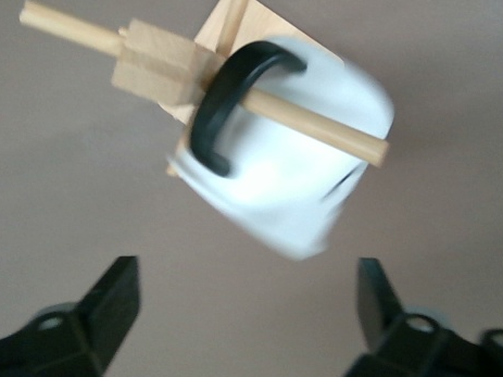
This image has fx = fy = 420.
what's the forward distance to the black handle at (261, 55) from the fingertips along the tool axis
1.3 centimetres
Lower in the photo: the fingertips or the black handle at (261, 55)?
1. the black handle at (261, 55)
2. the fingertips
2
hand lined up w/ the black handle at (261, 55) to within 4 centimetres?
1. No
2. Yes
1
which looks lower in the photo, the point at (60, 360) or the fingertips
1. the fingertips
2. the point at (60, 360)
2
